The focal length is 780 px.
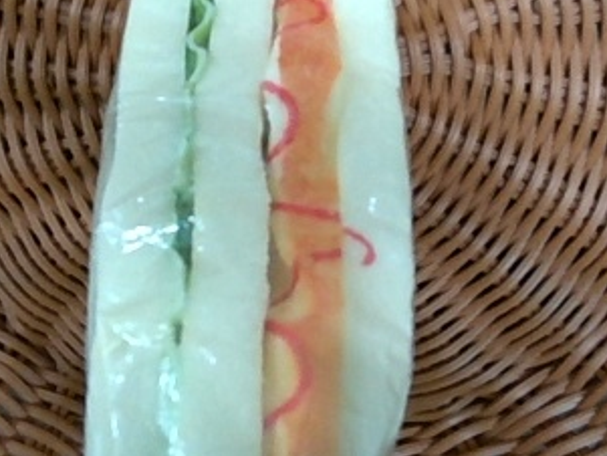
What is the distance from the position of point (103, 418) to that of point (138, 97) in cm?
5.4

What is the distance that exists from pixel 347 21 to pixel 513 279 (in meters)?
0.096

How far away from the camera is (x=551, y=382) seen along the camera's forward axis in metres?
0.218

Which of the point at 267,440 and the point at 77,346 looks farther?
the point at 77,346

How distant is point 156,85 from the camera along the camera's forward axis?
0.447ft

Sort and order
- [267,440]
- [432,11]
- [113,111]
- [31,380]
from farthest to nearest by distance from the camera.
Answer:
[31,380], [432,11], [113,111], [267,440]

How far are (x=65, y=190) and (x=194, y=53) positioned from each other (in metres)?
0.079

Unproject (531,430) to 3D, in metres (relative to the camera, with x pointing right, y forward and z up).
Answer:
(0.062, 0.215, -0.055)

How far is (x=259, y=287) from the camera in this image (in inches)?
4.78

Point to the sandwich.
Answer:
(259, 239)

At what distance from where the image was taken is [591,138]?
198 mm

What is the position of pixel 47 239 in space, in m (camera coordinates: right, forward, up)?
(-0.067, 0.206, -0.003)

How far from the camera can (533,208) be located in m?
0.202

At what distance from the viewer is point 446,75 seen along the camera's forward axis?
7.59 inches

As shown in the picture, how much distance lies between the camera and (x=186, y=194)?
0.418 feet

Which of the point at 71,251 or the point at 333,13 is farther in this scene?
the point at 71,251

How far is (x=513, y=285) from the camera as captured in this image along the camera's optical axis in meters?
0.210

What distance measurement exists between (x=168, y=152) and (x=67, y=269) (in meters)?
0.090
